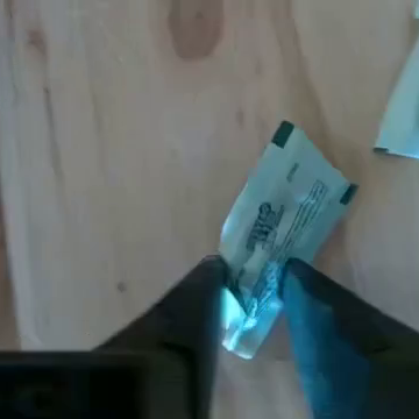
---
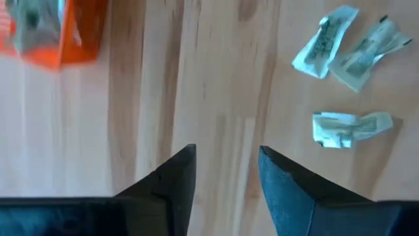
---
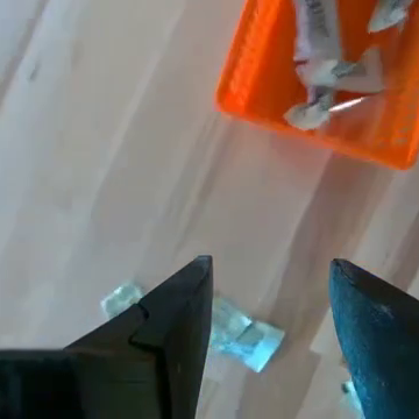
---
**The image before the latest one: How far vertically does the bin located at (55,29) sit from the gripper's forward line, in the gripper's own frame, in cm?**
6.9cm up

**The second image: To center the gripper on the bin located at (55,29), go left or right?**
left

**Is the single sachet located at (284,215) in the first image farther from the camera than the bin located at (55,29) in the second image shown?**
no

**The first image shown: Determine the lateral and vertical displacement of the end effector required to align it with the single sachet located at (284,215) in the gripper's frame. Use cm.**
0.7cm to the right; 2.0cm up

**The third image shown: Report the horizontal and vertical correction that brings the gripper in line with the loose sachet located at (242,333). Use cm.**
1.0cm to the left; 10.9cm down

